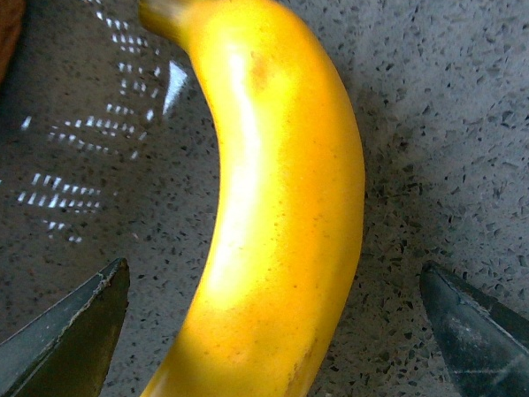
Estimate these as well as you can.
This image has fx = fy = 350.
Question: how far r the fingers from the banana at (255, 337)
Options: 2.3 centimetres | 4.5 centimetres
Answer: 2.3 centimetres

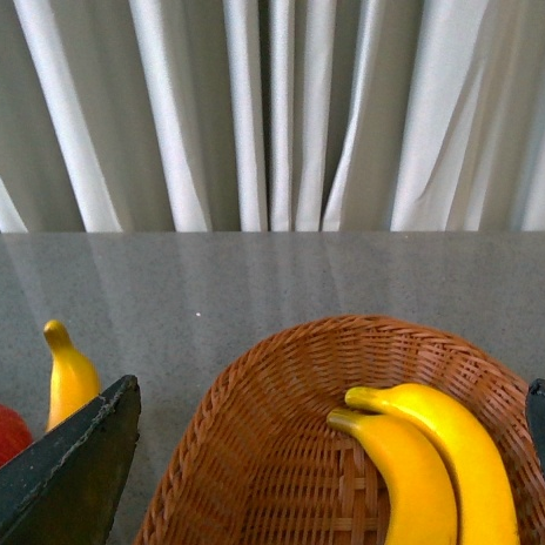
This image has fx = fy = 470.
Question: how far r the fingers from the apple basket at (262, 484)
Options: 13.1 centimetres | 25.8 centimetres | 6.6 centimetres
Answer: 25.8 centimetres

